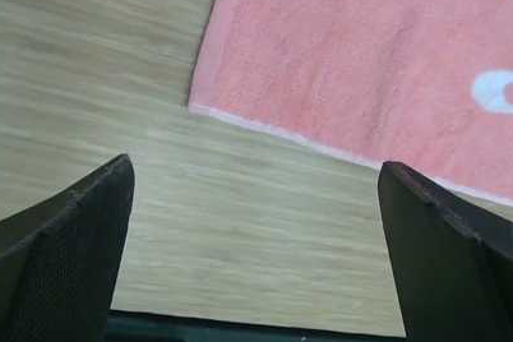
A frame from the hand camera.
Right or left: which way to slide the gripper toward the small towel at (428, 8)?
right

In gripper-forward terms, how far away is the small towel at (428, 8) from the tips? Use inches.
7.7

